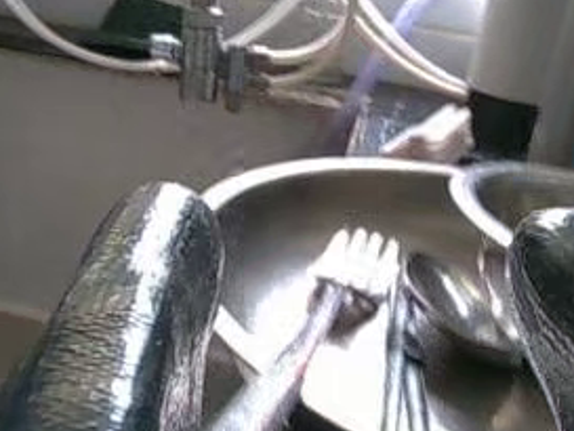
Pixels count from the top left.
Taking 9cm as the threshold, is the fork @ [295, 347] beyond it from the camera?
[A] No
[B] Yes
[B]

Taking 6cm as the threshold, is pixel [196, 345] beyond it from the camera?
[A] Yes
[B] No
[A]

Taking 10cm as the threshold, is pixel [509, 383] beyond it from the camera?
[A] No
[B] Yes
[B]

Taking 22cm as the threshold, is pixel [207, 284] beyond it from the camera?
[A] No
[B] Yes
[A]

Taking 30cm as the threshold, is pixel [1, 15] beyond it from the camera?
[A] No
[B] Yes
[B]

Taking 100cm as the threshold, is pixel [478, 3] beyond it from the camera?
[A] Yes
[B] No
[B]

